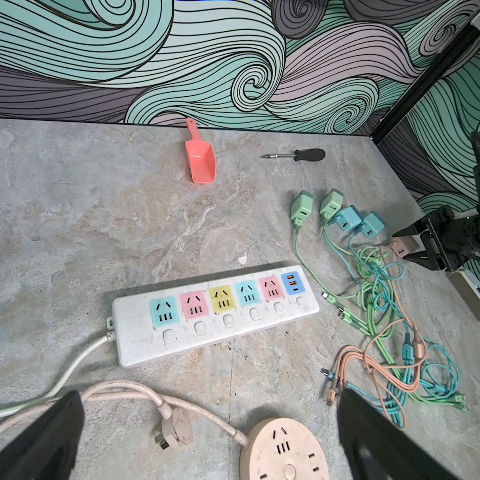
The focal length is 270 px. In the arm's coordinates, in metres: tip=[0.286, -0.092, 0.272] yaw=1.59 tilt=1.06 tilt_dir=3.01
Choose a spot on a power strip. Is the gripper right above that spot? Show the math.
Power strip: at (215, 313)
Spot straight below the gripper: (148, 424)
Gap right in the image ≈ 0.072 m
Gap up in the image ≈ 0.120 m
Image right, in the arm's axes = (cos(yaw), sin(yaw)) = (cos(1.59), sin(1.59)) = (-0.019, 1.000)
Image up, in the arm's axes = (-sin(yaw), cos(yaw)) = (-1.000, -0.019)
Move = gap right × image right + gap up × image up = 0.072 × (-0.019, 1.000) + 0.120 × (-1.000, -0.019) = (-0.121, 0.070) m
Goal = tip + move = (0.286, -0.092) + (-0.121, 0.070) = (0.165, -0.022) m
Distance to move = √((-0.121)² + 0.070²) = 0.140 m
Lined up (within 0.02 m)? 0.140 ≥ 0.02, so no
